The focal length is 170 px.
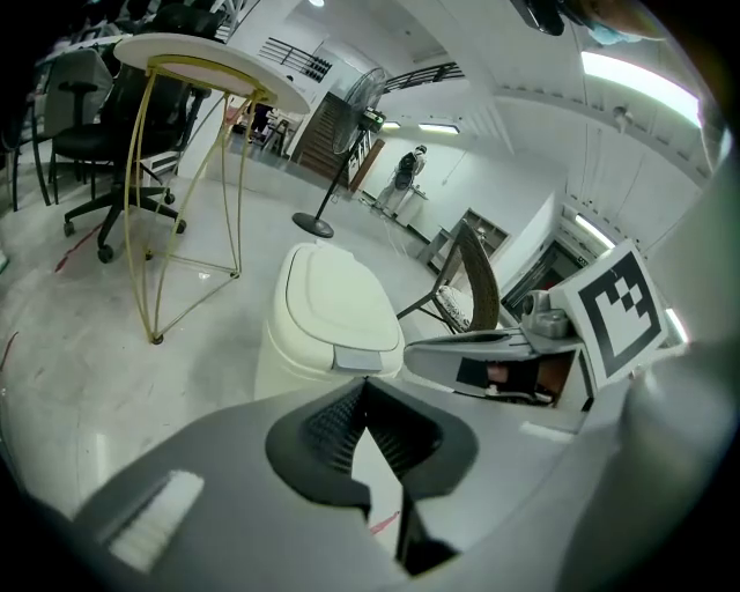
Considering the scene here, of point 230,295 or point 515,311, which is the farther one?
point 515,311

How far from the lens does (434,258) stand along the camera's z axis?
3.170 meters

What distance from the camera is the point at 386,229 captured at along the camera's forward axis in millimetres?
2437

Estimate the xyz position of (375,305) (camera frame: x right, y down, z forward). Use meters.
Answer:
(0.011, 0.014, 0.305)

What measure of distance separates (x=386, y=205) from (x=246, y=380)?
3.713 meters

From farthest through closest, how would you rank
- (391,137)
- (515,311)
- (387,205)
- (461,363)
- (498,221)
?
(515,311) > (391,137) > (387,205) > (498,221) > (461,363)

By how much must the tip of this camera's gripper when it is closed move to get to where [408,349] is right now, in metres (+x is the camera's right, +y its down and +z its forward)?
(0.028, -0.006, 0.042)

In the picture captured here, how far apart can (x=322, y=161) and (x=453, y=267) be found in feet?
12.443

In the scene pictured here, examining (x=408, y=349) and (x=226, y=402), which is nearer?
(x=408, y=349)

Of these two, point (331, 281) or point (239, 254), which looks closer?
point (331, 281)

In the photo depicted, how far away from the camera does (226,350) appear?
444 mm

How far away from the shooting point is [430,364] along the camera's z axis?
0.132m

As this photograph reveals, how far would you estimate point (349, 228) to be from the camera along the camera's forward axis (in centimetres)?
216.1

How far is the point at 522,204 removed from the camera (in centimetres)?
206.2

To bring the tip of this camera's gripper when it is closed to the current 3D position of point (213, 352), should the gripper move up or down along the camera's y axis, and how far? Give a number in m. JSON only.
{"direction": "down", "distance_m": 0.111}

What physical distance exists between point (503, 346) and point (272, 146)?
4315mm

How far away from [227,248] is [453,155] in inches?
173.52

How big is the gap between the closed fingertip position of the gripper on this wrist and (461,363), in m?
0.059

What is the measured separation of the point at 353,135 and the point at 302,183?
72.6 centimetres

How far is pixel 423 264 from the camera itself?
320.5 cm

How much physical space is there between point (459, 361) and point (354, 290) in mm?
218

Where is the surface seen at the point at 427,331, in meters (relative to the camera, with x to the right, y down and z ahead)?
(0.453, 0.262, 1.311)

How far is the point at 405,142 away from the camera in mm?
3997

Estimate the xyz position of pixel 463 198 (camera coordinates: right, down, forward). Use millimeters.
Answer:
(1777, -1883, 2821)

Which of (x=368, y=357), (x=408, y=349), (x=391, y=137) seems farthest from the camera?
(x=391, y=137)

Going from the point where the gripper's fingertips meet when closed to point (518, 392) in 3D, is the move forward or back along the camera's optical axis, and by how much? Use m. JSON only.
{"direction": "back", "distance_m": 0.020}

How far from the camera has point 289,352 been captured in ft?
0.560
